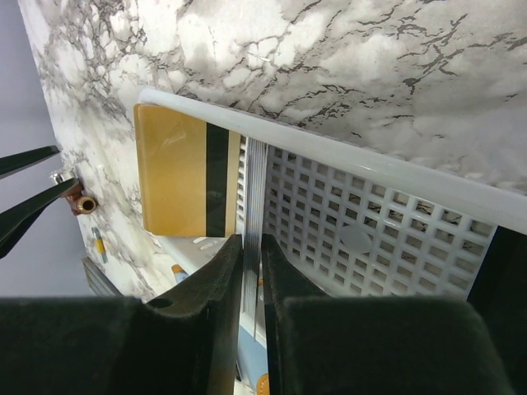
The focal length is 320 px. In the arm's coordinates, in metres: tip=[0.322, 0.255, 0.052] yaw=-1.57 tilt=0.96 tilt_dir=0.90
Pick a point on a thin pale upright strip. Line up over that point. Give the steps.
Thin pale upright strip: at (253, 189)
Spot straight below the gripper: (300, 222)
Error right in the image ≈ 0.008 m (as if seen from straight overhead; perspective puts the point's pixel left of the landing spot)
Error up in the image ≈ 0.028 m
Image right, in the arm's axes = (cos(yaw), sin(yaw)) = (cos(-1.57), sin(-1.57)) = (0.001, -1.000)
Image up, in the arm's axes = (-sin(yaw), cos(yaw)) = (1.000, 0.001)
Move = error right * image right + error up * image up = 0.008 * (0.001, -1.000) + 0.028 * (1.000, 0.001) = (0.028, -0.008) m
Target = tip + move = (0.322, 0.255) + (0.028, -0.008) = (0.350, 0.247) m
Distance to move = sqrt(0.028^2 + (-0.008)^2) = 0.029 m
Lined up before the move (within 0.02 m)? 0.029 >= 0.02, so no
